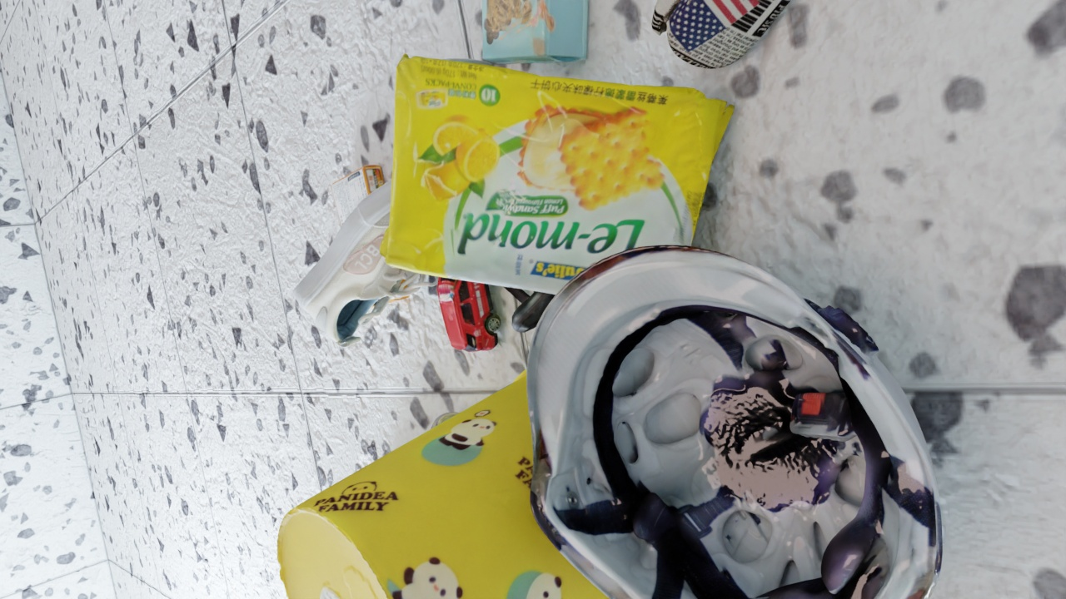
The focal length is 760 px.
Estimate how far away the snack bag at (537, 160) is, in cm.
55.7
